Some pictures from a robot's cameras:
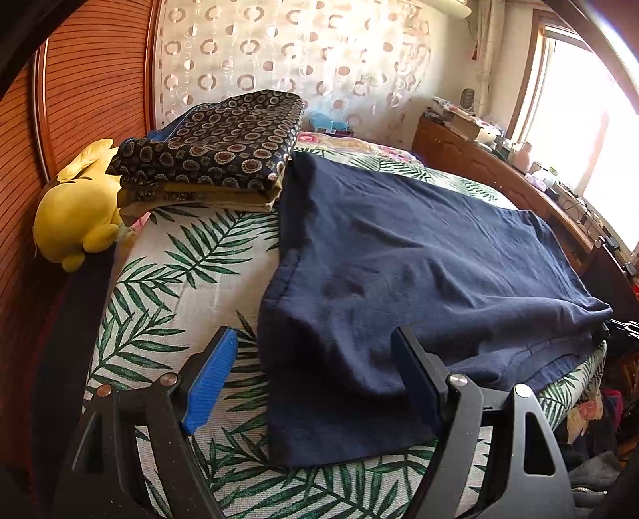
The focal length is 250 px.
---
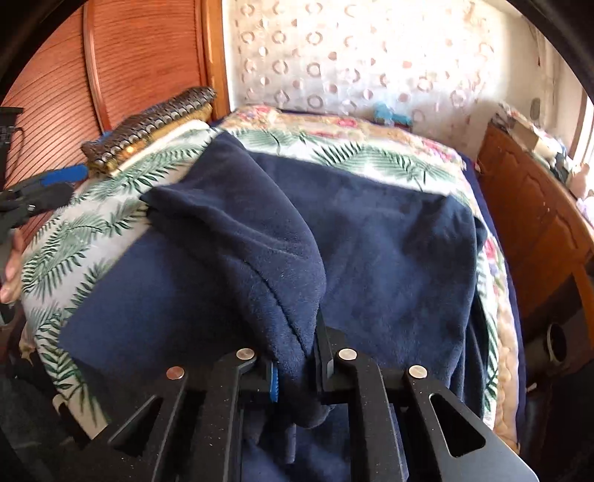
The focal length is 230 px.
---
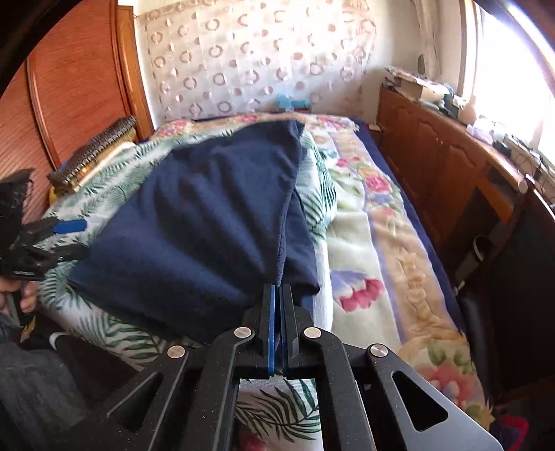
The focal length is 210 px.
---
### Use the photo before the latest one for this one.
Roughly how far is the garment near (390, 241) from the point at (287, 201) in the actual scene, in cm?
8.6 centimeters

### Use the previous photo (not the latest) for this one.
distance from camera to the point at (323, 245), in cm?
16.9 centimeters

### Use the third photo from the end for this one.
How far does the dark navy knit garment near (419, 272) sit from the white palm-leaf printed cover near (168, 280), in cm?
18.5 centimeters

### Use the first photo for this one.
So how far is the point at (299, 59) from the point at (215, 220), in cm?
196.7 centimeters

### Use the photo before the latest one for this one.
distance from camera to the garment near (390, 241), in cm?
17.1 centimeters

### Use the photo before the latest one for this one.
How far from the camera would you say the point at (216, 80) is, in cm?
160.6 centimeters

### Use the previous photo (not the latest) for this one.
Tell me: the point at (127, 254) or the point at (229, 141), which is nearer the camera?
the point at (127, 254)

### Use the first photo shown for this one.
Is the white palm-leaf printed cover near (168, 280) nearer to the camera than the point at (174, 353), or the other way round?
the point at (174, 353)

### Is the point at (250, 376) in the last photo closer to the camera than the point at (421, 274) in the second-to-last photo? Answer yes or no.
yes

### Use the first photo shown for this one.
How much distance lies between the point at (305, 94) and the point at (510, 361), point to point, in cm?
210.9 centimeters

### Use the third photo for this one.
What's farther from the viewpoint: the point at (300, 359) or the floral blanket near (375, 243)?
the floral blanket near (375, 243)

